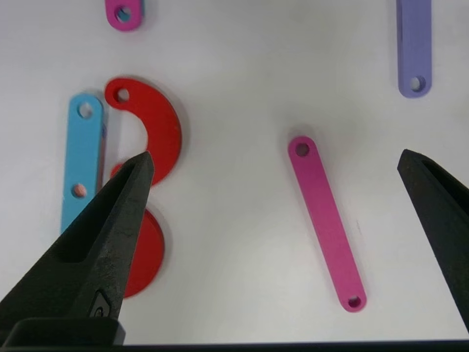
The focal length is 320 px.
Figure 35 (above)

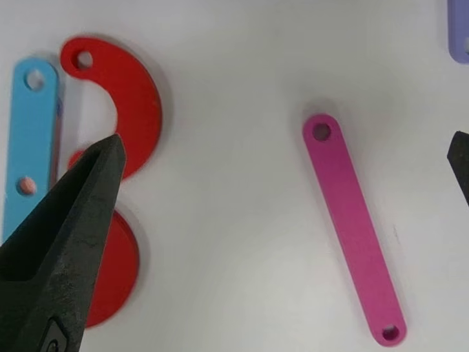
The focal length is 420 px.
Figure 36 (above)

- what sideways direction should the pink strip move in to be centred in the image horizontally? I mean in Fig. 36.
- left
